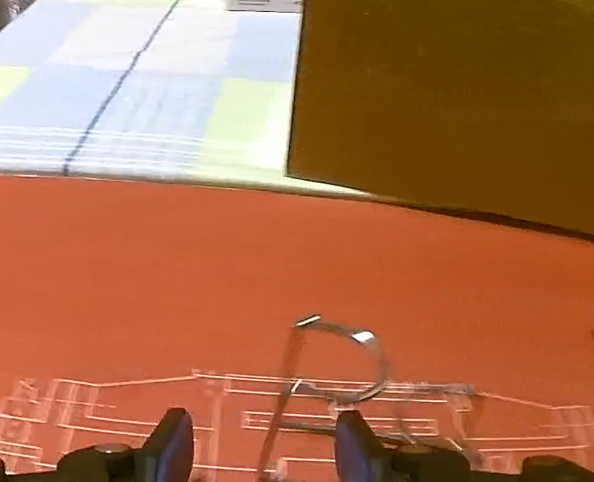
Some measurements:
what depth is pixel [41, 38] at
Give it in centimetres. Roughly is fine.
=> Its depth is about 46 cm.
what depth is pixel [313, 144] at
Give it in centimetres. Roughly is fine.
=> Its depth is about 31 cm.
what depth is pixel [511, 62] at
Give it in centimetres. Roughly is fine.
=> Its depth is about 27 cm.
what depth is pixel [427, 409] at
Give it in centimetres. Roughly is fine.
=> Its depth is about 22 cm.
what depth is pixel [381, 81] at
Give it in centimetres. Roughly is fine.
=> Its depth is about 29 cm.
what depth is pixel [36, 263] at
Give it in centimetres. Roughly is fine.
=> Its depth is about 25 cm.
